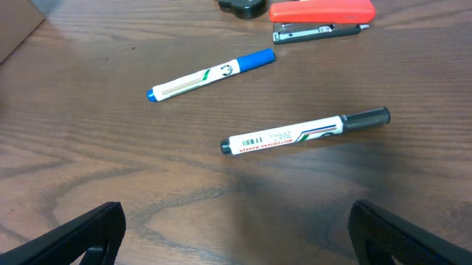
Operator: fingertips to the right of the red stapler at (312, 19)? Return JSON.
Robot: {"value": false}
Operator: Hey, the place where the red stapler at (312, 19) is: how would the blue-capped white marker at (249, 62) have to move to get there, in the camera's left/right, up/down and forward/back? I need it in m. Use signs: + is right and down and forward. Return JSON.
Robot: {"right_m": 0.063, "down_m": -0.042, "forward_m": -0.006}
